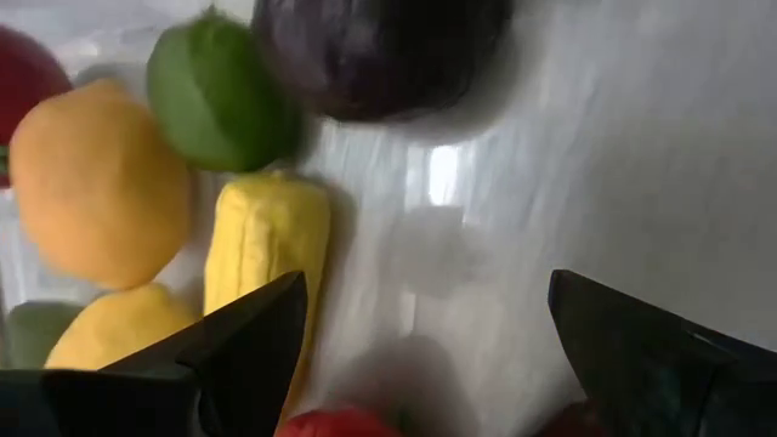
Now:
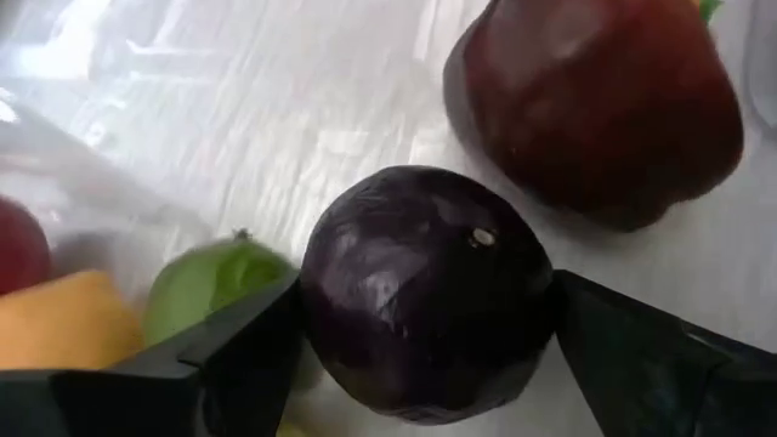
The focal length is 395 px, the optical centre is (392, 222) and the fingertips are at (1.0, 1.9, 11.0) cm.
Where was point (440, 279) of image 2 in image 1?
out of view
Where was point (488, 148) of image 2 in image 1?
out of view
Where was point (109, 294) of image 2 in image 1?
[118, 92]
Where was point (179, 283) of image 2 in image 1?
[163, 57]
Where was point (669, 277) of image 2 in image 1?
out of view
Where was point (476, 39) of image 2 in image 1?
out of view
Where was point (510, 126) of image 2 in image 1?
out of view
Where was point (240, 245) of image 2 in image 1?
[207, 17]
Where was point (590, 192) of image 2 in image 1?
out of view
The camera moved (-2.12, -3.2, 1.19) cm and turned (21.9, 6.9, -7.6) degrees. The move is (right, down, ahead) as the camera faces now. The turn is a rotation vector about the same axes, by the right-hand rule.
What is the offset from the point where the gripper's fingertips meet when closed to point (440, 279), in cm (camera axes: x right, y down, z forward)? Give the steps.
Same point in image 1: out of view, so can't triangulate
Depth by eye ~ 8.0 cm
Right of the camera = (x - centre x) * depth / focal length = (440 - 392) * 8.0 / 395 = 1.0 cm
Down from the camera = (y - centre y) * depth / focal length = (279 - 222) * 8.0 / 395 = 1.2 cm
Offset = (right, down, depth) - fingertips = (1.0, 1.2, 8.0) - (1.0, 1.9, 11.0) = (0.0, -0.7, -3.0) cm
Would the fingertips close on that exact spot? maybe
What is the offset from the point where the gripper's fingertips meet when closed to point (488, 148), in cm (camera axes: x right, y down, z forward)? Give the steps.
Same point in image 1: out of view, so can't triangulate
Depth by eye ~ 11.0 cm
Right of the camera = (x - centre x) * depth / focal length = (488 - 392) * 11.0 / 395 = 2.7 cm
Down from the camera = (y - centre y) * depth / focal length = (148 - 222) * 11.0 / 395 = -2.1 cm
Offset = (right, down, depth) - fingertips = (2.7, -2.1, 11.0) - (1.0, 1.9, 11.0) = (1.7, -4.0, 0.0) cm
Would the fingertips close on that exact spot? no
